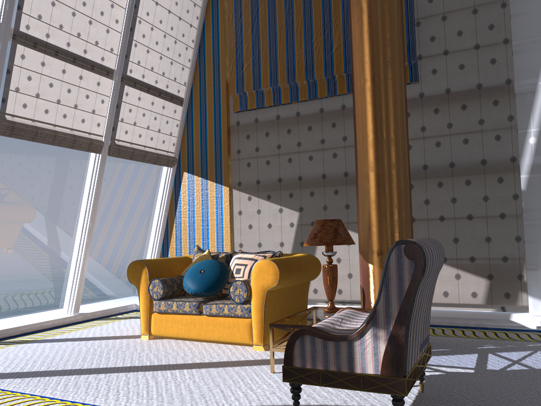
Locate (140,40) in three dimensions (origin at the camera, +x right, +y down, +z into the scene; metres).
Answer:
(-1.86, -2.23, 6.24)

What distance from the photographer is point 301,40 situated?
638 cm

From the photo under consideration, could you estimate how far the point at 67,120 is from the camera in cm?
549

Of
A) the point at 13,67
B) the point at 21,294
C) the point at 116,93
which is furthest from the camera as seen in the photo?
the point at 21,294

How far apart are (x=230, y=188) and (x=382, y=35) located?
3.44 metres

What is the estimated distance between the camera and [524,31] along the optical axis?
5.20 metres

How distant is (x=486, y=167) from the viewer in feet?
17.9

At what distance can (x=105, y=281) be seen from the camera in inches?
1167

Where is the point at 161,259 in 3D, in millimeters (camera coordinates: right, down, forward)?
(-1311, 567, 5178)

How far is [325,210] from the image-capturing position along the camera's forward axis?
6.29 meters

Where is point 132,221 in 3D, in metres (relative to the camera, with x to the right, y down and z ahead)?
(-9.77, 0.87, 30.89)

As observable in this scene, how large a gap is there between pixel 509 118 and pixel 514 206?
101 cm

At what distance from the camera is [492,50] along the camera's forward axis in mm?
5478

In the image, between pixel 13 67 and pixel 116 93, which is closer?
pixel 13 67

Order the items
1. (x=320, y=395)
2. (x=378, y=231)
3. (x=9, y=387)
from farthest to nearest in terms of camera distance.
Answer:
(x=378, y=231) → (x=9, y=387) → (x=320, y=395)

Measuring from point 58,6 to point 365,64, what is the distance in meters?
3.42

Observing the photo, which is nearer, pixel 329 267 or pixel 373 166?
pixel 329 267

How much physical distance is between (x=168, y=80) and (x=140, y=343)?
391cm

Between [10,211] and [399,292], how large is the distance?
90.9 feet

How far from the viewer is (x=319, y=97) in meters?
6.33

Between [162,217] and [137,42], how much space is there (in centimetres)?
259

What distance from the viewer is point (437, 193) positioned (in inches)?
223
